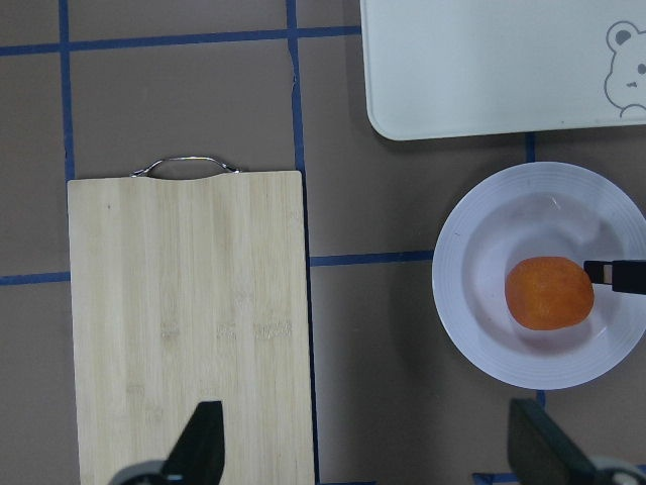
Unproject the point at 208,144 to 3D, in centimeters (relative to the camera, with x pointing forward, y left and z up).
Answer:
(49.8, 12.9, 10.2)

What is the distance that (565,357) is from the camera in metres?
0.474

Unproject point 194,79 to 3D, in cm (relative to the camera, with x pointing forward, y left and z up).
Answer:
(49.5, 14.4, 17.0)

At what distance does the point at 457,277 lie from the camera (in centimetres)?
47.0

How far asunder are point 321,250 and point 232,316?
115mm

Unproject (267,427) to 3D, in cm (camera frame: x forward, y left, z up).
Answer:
(49.0, 6.6, -19.3)

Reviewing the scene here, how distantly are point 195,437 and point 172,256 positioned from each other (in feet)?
1.280

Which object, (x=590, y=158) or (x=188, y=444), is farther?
(x=590, y=158)

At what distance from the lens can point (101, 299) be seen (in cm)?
49.2

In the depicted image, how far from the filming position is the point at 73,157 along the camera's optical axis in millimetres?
498

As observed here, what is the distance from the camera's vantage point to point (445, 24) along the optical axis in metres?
0.489

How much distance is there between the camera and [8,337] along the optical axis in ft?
1.651

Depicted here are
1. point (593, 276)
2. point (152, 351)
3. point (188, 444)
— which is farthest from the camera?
point (152, 351)

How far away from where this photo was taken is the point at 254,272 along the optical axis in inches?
19.30

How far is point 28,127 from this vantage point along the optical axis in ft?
1.633

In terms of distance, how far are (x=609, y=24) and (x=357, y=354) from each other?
43.3 centimetres

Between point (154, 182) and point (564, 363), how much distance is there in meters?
0.457

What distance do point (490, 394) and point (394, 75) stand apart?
13.82 inches

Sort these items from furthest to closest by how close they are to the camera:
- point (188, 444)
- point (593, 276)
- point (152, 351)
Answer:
1. point (152, 351)
2. point (593, 276)
3. point (188, 444)

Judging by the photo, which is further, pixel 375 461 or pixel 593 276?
pixel 375 461

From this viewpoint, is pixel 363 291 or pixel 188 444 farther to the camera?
pixel 363 291

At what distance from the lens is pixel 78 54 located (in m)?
0.495

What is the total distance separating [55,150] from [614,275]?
1.822 ft
